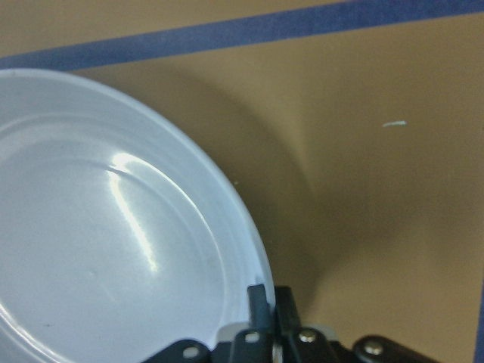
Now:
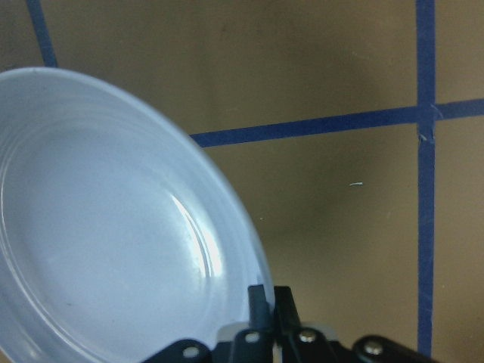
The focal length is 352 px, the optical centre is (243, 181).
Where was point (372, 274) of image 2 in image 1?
[409, 275]
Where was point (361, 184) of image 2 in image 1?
[403, 124]
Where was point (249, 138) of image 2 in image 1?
[217, 41]
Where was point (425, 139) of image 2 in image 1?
out of view
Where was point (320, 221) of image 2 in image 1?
[330, 188]
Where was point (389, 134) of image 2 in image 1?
[457, 32]
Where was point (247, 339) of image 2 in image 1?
on the gripper
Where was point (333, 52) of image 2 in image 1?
out of view
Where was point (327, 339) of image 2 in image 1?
on the gripper
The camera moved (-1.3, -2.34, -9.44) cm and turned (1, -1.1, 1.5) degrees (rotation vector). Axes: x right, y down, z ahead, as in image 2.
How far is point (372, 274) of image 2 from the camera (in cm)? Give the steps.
In image 1: (409, 275)
Lens distortion: small
Without the rotation = (409, 275) rotated by (-1, 1.1, -1.5) degrees = (421, 278)
Shift in x = 421 - 372 = 49 px
Pixels from centre = 421 - 243 = 178 px
Depth = (focal length * move right - pixels from centre * move ahead) / shift = (352 * (-1.3) - 178 * (-9.44)) / 49 = (-457.6 - (-1680.32)) / 49 = 1222.72 / 49 = 25.0 cm
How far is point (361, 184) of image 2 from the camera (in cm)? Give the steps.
In image 1: (403, 124)
Lens distortion: small
Without the rotation = (403, 124) rotated by (-1, 1.1, -1.5) degrees = (409, 126)
Shift in y = 126 - 184 = -58 px
Pixels from centre = 126 - 181 = -55 px
Depth = (focal length * move down - pixels from centre * move ahead) / shift = (352 * (-2.34) - (-55) * (-9.44)) / (-58) = (-823.68 - 519.2) / (-58) = -1342.88 / (-58) = 23.2 cm
